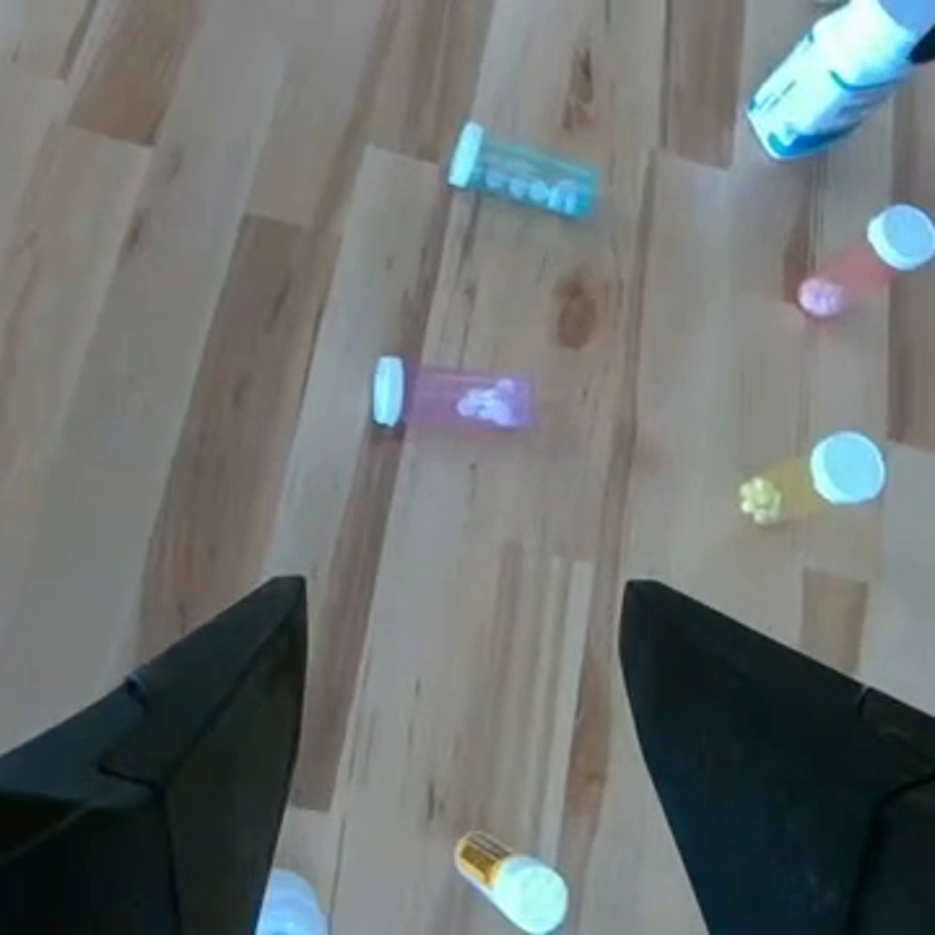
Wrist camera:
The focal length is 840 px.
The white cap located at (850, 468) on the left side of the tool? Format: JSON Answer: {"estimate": false}
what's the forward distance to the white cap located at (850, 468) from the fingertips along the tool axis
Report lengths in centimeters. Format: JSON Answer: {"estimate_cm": 19.7}
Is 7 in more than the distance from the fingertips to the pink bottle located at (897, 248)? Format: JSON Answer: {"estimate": false}
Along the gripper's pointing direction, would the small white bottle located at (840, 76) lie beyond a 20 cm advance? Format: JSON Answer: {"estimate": true}
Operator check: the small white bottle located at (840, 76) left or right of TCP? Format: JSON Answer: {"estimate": "right"}
